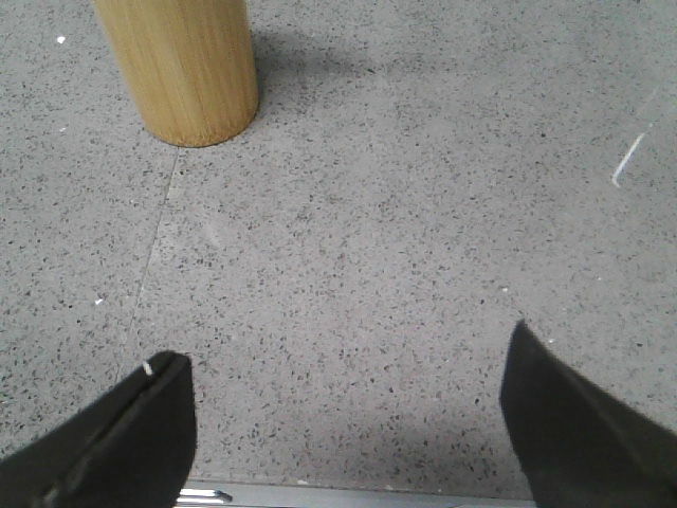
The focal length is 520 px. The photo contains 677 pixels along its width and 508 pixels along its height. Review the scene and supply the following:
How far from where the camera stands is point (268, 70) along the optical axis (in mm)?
378

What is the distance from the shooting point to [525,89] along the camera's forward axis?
368 millimetres

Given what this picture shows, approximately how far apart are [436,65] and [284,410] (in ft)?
0.869

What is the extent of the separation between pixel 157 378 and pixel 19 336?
22.0 cm

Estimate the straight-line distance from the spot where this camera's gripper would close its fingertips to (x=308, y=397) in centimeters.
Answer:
14.8

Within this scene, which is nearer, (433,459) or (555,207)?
(433,459)

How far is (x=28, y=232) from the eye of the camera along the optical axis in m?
0.306

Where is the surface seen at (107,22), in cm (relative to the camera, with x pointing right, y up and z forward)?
(-11.7, 11.3, 27.1)

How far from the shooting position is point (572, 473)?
8.5 cm

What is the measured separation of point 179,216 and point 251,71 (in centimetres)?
10.1

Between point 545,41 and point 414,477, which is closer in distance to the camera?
point 414,477

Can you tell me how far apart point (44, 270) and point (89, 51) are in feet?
0.603

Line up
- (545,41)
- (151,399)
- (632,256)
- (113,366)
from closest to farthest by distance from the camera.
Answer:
(151,399), (113,366), (632,256), (545,41)

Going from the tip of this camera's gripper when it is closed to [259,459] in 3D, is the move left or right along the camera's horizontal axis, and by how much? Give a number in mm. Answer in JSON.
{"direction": "left", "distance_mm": 38}

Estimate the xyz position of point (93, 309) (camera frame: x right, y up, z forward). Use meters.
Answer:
(-0.130, -0.036, 0.281)

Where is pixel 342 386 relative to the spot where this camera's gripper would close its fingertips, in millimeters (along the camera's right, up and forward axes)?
(1, -40, 143)

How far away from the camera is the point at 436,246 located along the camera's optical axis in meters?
0.302

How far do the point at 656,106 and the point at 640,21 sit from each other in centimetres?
9.3

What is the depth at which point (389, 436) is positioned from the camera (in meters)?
0.247

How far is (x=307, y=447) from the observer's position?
24.5cm

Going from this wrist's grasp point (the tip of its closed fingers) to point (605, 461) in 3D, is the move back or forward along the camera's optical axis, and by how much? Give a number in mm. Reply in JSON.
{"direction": "back", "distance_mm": 42}

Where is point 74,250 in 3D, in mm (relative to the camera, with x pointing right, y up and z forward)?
(-149, -5, 300)

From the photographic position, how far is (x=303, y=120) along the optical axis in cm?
35.3

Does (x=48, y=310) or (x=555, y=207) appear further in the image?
(x=555, y=207)

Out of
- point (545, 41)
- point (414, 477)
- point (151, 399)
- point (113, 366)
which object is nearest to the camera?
point (151, 399)

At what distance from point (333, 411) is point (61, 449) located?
18.9cm

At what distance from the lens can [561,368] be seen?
97 millimetres
